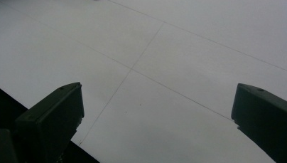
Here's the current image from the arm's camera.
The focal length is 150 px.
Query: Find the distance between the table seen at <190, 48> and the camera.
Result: I'd say 21.2 cm.
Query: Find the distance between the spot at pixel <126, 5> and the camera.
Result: I'd say 25.0 cm.
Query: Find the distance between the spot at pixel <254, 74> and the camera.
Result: I'd say 19.3 cm.
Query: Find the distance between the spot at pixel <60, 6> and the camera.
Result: I'd say 25.7 cm.
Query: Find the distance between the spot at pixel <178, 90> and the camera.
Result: I'd say 19.0 cm.
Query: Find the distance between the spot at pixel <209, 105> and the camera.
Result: I'd say 18.1 cm.
